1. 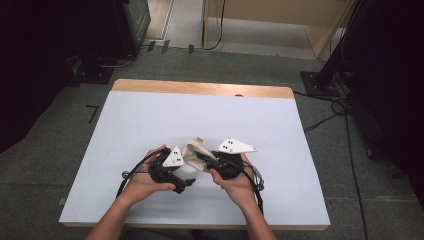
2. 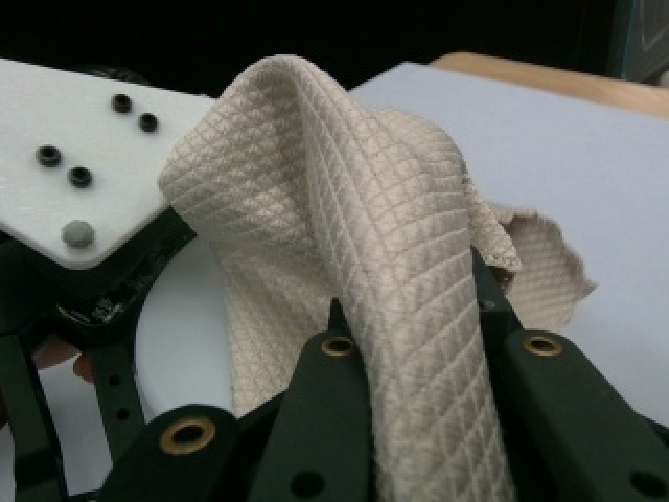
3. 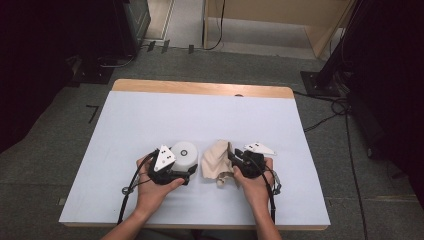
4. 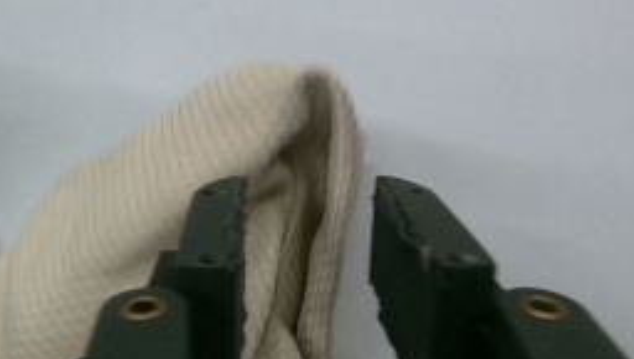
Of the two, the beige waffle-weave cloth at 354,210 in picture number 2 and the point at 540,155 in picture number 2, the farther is the point at 540,155 in picture number 2.
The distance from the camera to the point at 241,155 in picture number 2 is 10.6 cm.
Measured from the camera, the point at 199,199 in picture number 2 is 11.2 cm away.
